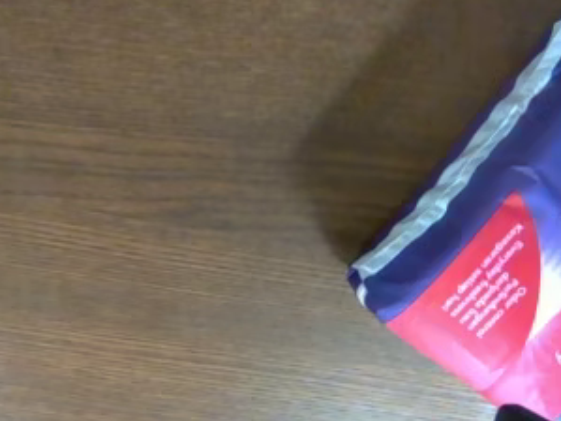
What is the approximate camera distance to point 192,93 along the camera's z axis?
24.8cm

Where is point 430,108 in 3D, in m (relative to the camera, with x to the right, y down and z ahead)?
(0.061, -0.042, 0.266)

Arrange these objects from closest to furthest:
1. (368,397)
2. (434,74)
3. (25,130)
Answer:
1. (25,130)
2. (434,74)
3. (368,397)

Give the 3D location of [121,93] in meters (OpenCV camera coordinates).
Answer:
(-0.065, -0.048, 0.243)

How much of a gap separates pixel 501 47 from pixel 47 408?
0.251 m

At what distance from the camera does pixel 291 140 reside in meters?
0.259

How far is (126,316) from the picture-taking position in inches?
10.34

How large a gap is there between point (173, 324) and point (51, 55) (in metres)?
0.125

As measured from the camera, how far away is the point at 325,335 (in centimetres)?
27.9

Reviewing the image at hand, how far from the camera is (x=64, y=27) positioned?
234 mm

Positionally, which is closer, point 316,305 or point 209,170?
point 209,170

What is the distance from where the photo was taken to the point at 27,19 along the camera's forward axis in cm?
23.1

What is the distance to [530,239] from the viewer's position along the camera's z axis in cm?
22.1

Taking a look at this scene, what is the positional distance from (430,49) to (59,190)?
16.4cm

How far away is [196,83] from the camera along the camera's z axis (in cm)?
24.7

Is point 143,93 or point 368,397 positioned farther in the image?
point 368,397

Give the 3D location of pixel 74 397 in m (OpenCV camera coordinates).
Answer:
(-0.095, 0.086, 0.267)

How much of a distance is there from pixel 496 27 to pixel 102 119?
0.165 metres

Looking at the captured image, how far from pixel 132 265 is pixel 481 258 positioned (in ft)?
0.452

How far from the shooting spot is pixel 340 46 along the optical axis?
10.00 inches

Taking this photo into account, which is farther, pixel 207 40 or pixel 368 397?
pixel 368 397

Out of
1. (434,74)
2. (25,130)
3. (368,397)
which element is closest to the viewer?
(25,130)

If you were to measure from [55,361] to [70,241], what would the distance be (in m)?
0.057
